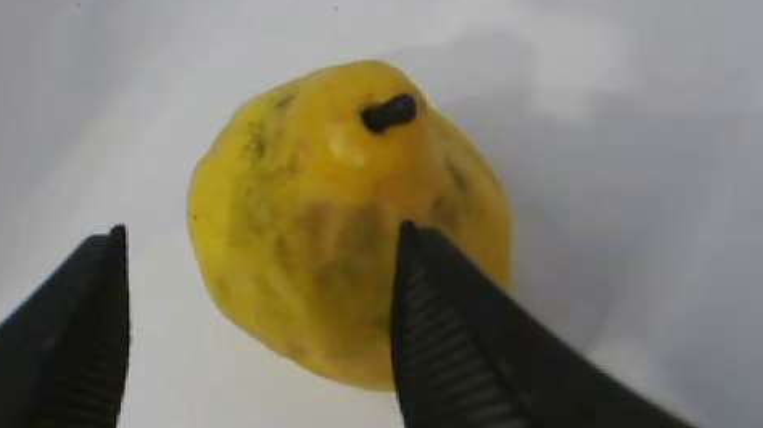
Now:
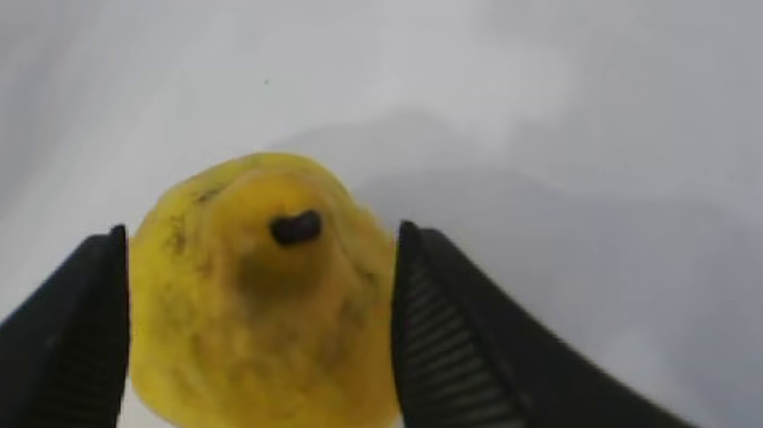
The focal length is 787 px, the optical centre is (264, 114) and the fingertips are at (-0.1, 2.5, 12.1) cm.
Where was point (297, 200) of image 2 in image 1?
[388, 86]
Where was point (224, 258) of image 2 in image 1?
[312, 148]
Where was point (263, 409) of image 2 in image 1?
[351, 315]
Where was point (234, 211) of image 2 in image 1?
[321, 100]
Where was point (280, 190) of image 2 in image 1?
[370, 78]
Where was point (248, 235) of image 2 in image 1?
[337, 123]
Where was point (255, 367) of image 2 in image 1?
[343, 268]
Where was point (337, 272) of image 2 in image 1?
[431, 161]
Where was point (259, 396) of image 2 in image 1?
[348, 300]
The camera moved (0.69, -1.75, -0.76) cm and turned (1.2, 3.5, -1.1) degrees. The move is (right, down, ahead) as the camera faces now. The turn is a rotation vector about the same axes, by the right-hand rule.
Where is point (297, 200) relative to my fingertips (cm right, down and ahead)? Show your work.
Same point in image 1: (388, 86)
Lens distortion: small
Without the rotation = (388, 86) rotated by (-1.2, -3.5, 1.1) degrees = (339, 105)
Shift in y = 105 - 200 = -95 px
Pixels from centre = 105 - 114 = -9 px
Depth = (focal length × move down - pixels from centre × move ahead) / shift = (787 × (-1.75) - (-9) × (-0.76)) / (-95) = (-1377.25 - 6.84) / (-95) = -1384.09 / (-95) = 14.6 cm
Right of the camera = (x - centre x) × depth / focal length = (297 - 264) × 14.6 / 787 = 0.6 cm
Down from the camera = (y - centre y) × depth / focal length = (200 - 114) × 14.6 / 787 = 1.6 cm
From the fingertips = (right, down, depth) - fingertips = (0.6, 1.6, 14.6) - (-0.1, 2.5, 12.1) = (0.7, -0.9, 2.5) cm
Between the fingers? no
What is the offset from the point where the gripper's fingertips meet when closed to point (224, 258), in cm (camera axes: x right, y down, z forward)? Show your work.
Same point in image 1: (312, 148)
Lens distortion: small
Without the rotation = (312, 148) rotated by (-1.2, -3.5, 1.1) degrees = (263, 165)
Shift in y = 165 - 258 = -93 px
Pixels from centre = 165 - 114 = 51 px
Depth = (focal length × move down - pixels from centre × move ahead) / shift = (787 × (-1.75) - 51 × (-0.76)) / (-93) = (-1377.25 - (-38.76)) / (-93) = -1338.49 / (-93) = 14.4 cm
Right of the camera = (x - centre x) × depth / focal length = (224 - 264) × 14.4 / 787 = -0.7 cm
Down from the camera = (y - centre y) × depth / focal length = (258 - 114) × 14.4 / 787 = 2.6 cm
From the fingertips = (right, down, depth) - fingertips = (-0.7, 2.6, 14.4) - (-0.1, 2.5, 12.1) = (-0.6, 0.1, 2.3) cm
Between the fingers? no
